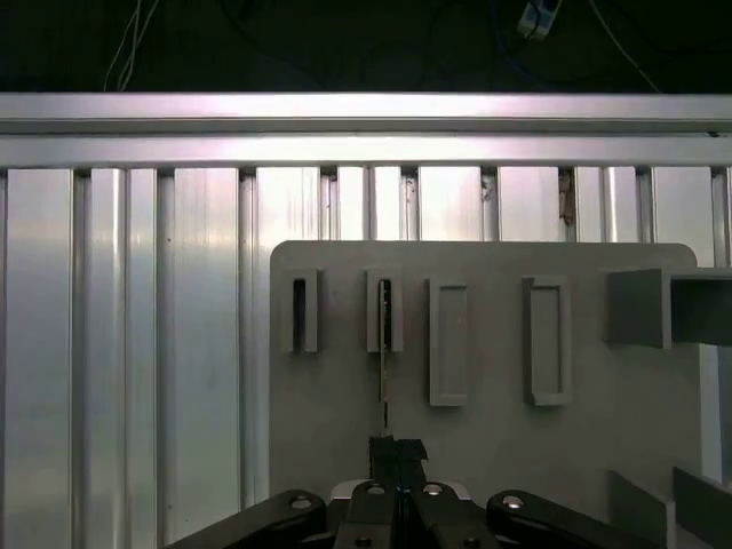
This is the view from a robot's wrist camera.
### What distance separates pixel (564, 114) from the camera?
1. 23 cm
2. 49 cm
1

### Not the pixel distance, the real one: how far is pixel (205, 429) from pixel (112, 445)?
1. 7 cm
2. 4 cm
2

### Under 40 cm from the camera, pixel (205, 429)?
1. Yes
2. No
1

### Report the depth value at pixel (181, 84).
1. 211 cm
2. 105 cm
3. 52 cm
2

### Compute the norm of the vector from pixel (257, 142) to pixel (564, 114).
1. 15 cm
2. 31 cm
1

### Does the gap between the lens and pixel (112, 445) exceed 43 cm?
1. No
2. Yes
1

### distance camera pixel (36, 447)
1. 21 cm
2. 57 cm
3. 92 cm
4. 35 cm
1

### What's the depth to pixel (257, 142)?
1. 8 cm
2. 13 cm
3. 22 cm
3

